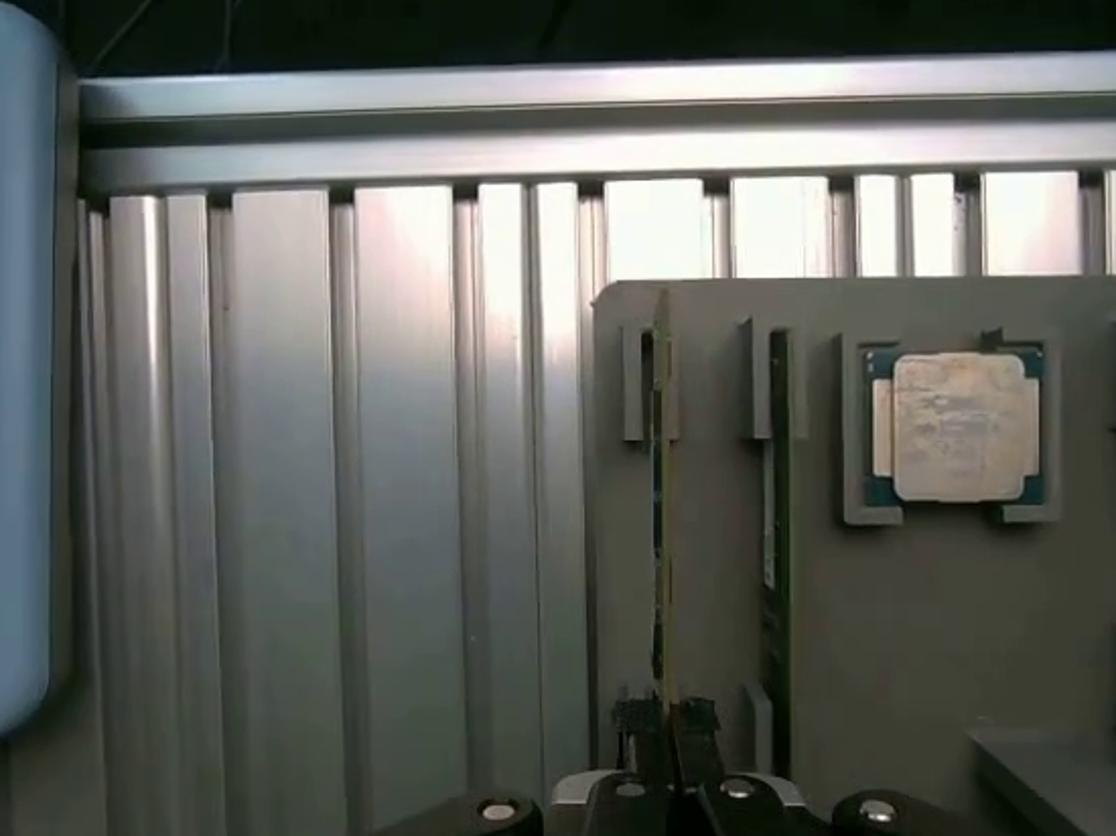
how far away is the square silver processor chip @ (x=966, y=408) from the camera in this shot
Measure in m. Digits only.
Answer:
0.231
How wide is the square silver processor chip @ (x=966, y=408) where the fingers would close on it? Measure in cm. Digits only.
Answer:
4.8
